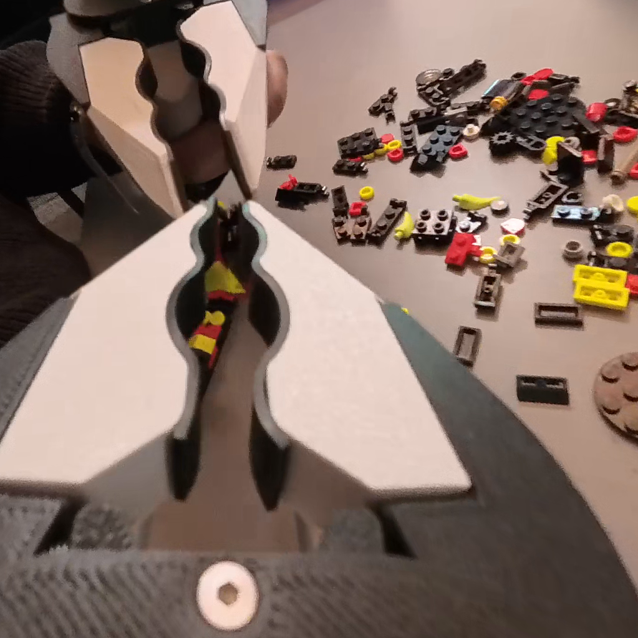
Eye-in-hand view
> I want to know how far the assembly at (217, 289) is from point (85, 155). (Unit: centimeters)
17.3 centimeters.
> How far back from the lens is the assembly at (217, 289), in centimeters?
27.1 centimeters.
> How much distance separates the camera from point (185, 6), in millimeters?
191 millimeters.
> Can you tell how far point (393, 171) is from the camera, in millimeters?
291 millimeters.
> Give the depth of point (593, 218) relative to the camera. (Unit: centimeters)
23.1 centimeters.
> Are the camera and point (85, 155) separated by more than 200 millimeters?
Yes.
